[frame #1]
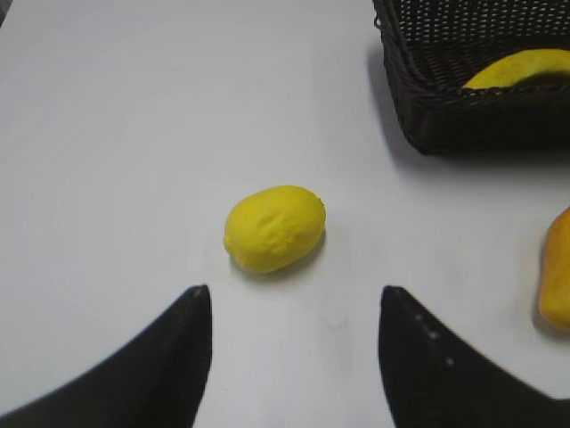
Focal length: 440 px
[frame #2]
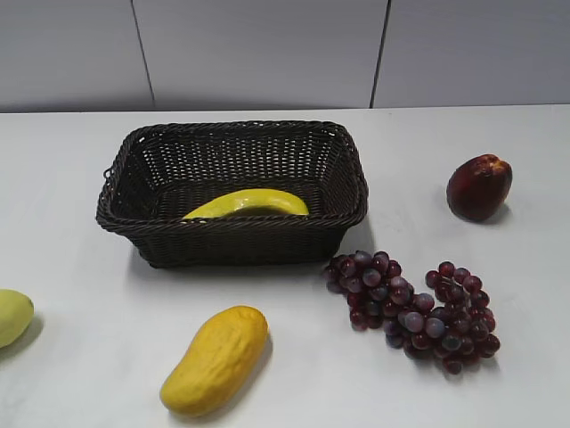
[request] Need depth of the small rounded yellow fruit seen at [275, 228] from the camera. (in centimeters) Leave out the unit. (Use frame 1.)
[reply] 32.4
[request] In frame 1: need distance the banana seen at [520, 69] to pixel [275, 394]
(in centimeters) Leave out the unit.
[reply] 35.4
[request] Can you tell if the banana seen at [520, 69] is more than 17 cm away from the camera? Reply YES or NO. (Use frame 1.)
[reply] YES.
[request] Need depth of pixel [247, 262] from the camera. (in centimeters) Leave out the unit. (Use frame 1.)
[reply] 33.4
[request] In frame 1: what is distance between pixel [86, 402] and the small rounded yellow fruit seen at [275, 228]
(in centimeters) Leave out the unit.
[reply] 25.7
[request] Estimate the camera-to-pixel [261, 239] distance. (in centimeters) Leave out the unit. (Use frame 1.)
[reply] 32.4
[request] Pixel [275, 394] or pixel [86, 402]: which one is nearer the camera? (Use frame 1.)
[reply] pixel [86, 402]
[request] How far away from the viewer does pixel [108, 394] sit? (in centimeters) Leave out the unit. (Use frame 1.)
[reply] 7.0
